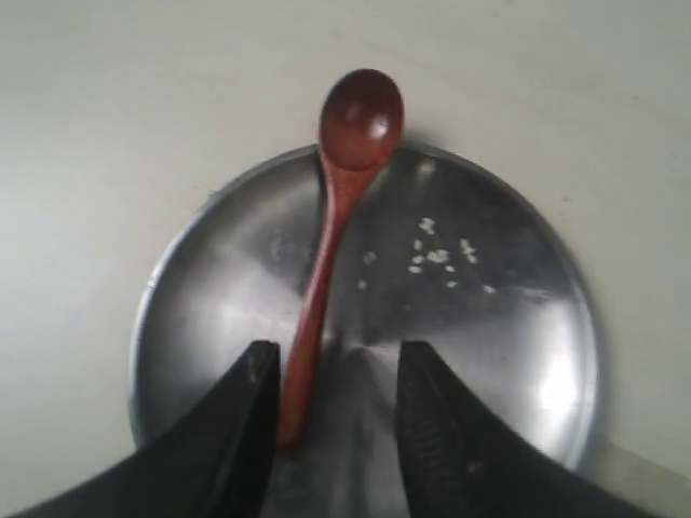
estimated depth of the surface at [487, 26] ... 308 millimeters.
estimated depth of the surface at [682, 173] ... 278 millimeters.
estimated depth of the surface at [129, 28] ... 306 millimeters.
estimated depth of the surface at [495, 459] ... 73 millimeters.
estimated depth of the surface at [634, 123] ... 287 millimeters.
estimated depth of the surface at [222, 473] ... 68 millimeters.
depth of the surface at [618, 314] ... 254 millimeters.
